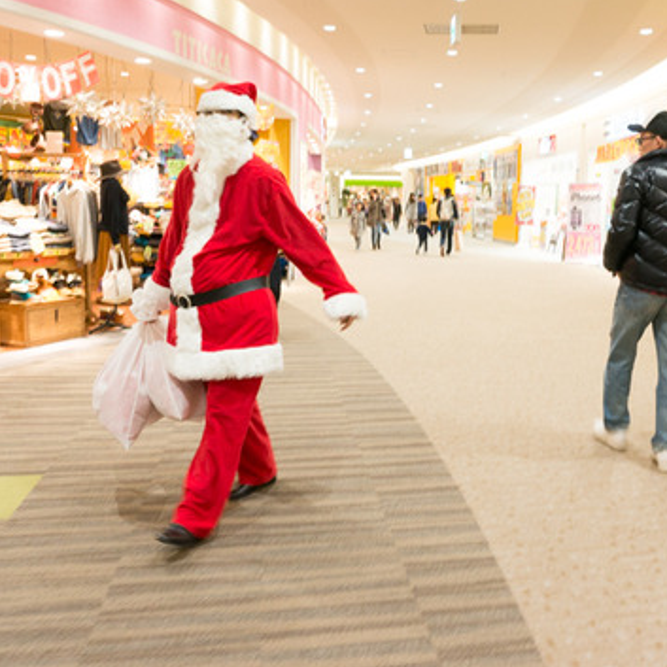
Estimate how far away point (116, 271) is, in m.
3.445
